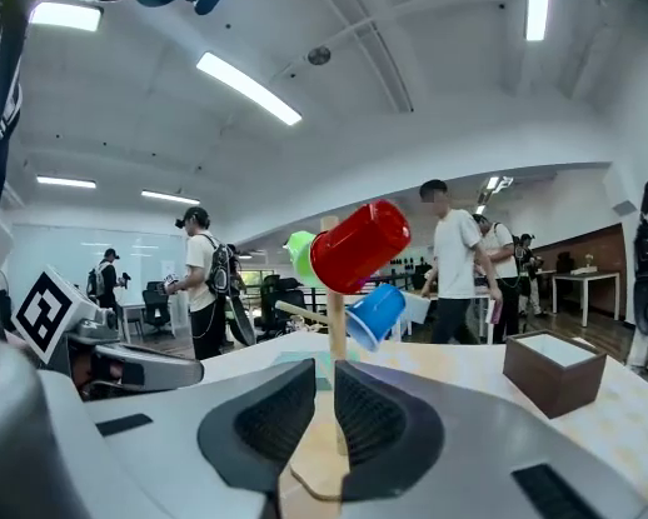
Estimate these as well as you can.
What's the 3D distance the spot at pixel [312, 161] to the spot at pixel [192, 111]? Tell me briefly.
Roughly 2.40 meters.
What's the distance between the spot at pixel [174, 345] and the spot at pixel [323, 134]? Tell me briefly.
Roughly 4.81 meters in a straight line.
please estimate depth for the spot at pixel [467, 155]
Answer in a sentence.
It's about 2.08 meters away.
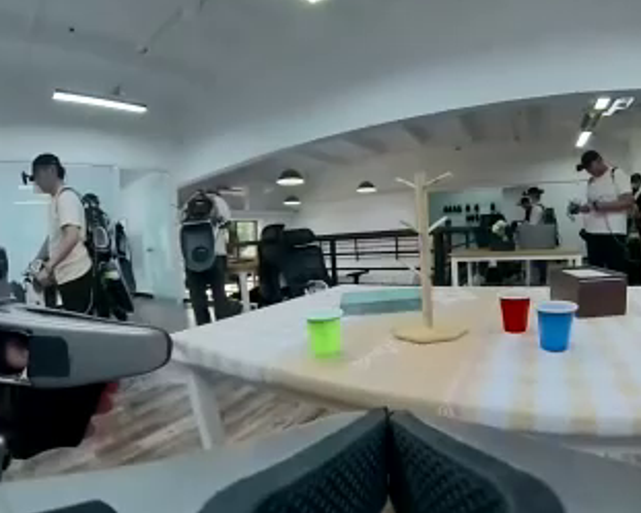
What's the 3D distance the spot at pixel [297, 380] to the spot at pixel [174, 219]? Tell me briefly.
Roughly 5.61 meters.
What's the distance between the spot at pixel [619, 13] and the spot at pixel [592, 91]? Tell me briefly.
Roughly 0.95 meters in a straight line.
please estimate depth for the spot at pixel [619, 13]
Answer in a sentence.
It's about 1.68 meters away.
